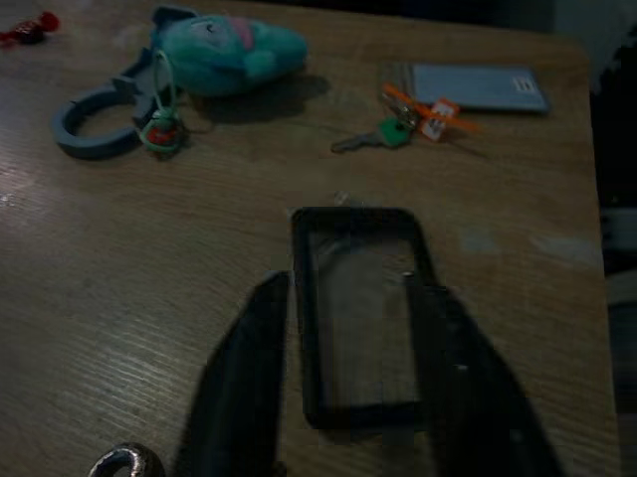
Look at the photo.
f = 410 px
the surface at (376, 431) depth estimate - 16.4 cm
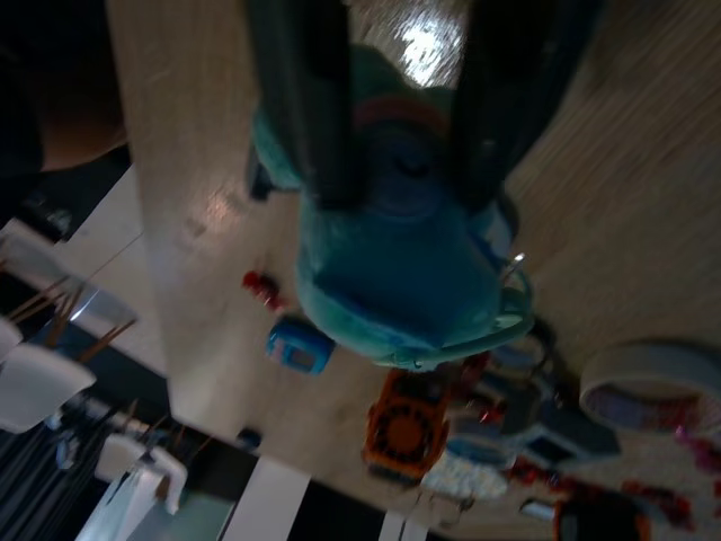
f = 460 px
the teal plush keychain at pixel (394, 282) depth estimate - 9.0 cm
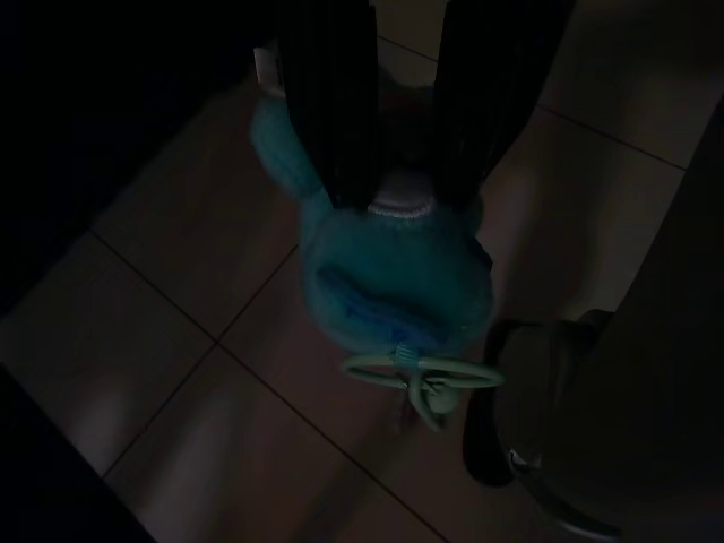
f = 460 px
the surface at (422, 306) depth estimate - 9.8 cm
